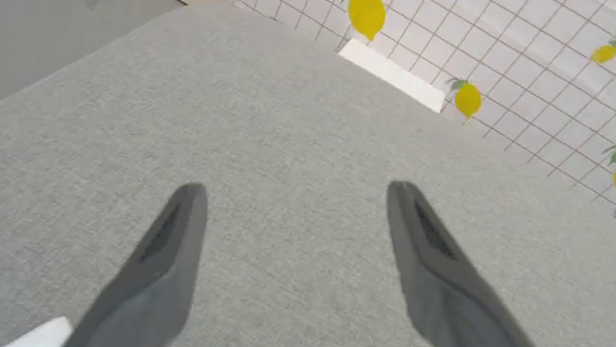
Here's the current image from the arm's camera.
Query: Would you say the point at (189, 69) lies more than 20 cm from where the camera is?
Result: yep
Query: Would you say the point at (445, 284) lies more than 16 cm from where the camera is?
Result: nope
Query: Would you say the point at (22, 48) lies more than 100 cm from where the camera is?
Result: nope
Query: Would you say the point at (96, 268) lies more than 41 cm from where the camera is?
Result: nope
